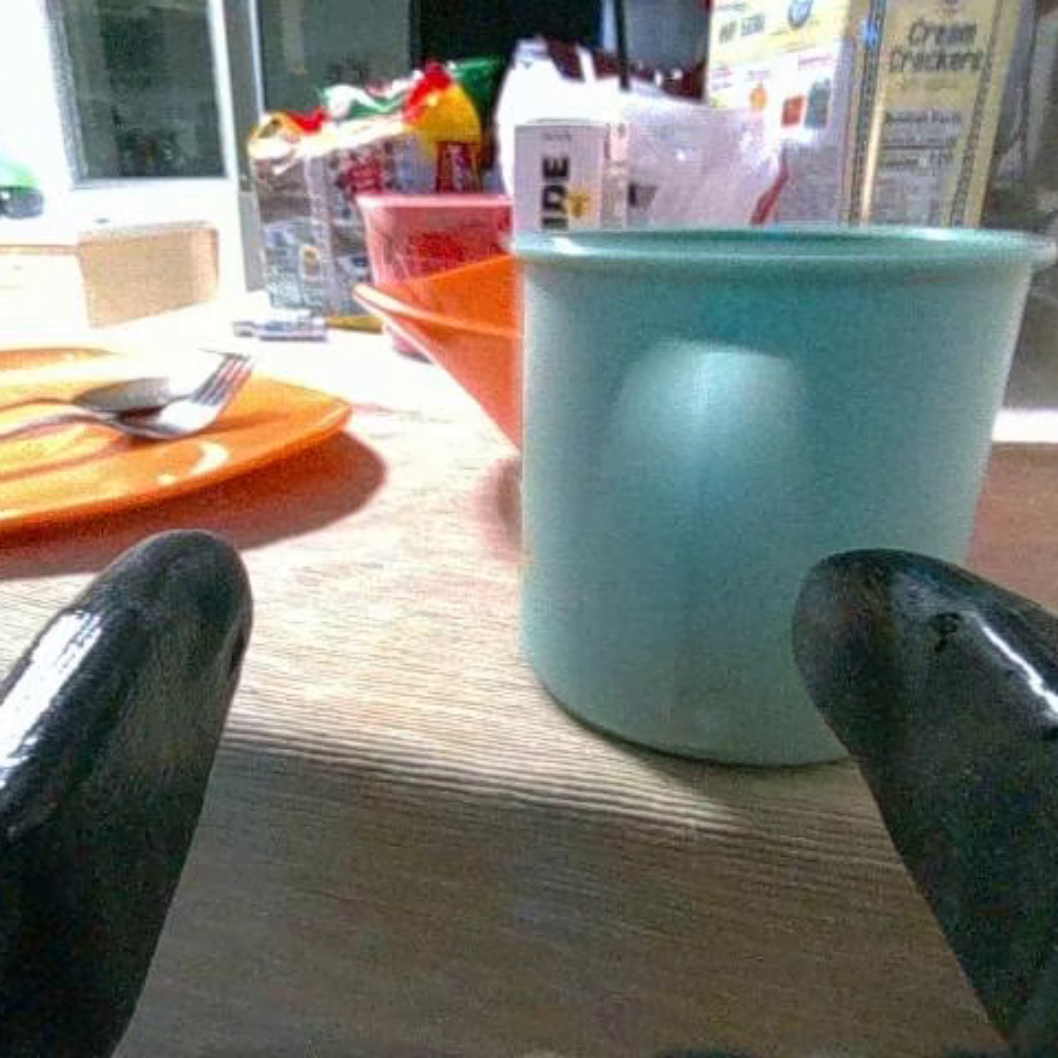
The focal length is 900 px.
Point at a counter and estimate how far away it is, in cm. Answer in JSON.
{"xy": [422, 884], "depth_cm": 14.5}
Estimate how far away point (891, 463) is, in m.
0.12
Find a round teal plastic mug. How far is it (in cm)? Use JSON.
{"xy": [776, 472], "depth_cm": 11.3}
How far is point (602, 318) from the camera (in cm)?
12.4
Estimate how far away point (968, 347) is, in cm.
11.5
